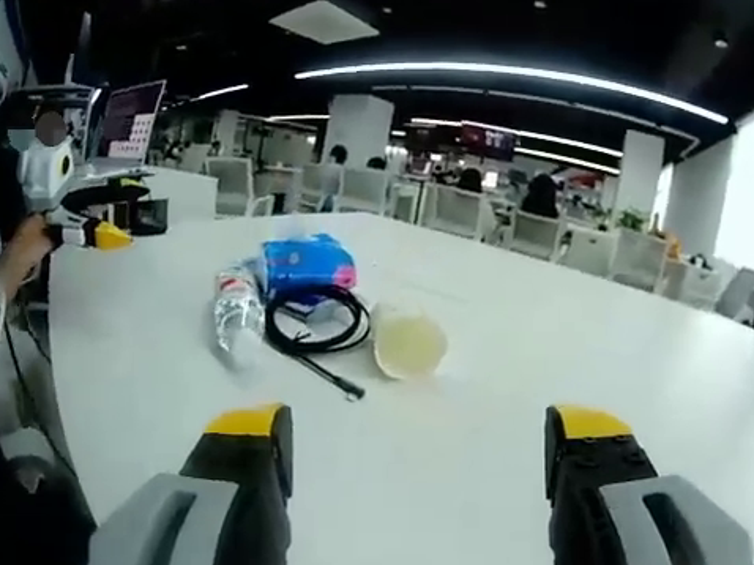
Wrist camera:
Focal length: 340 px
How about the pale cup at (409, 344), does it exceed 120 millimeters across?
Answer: No.
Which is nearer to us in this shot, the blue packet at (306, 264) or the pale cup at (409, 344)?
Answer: The pale cup.
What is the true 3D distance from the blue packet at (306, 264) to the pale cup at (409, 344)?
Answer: 8.2 inches.
